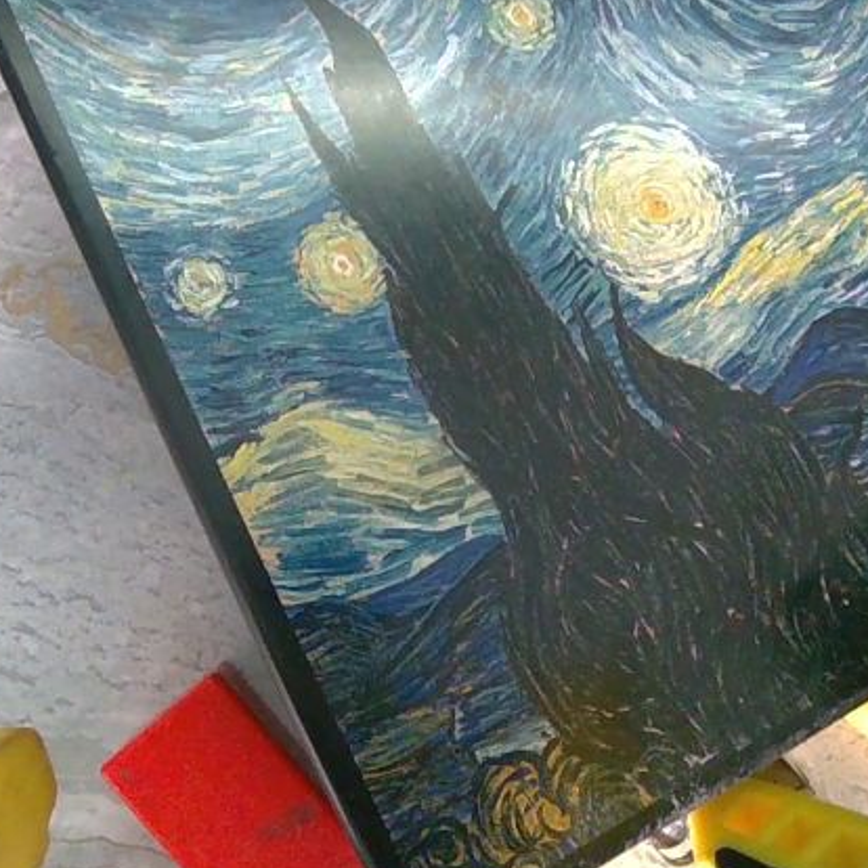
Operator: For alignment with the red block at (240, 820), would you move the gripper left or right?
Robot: left
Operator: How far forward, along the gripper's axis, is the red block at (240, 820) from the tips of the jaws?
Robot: 0.046 m
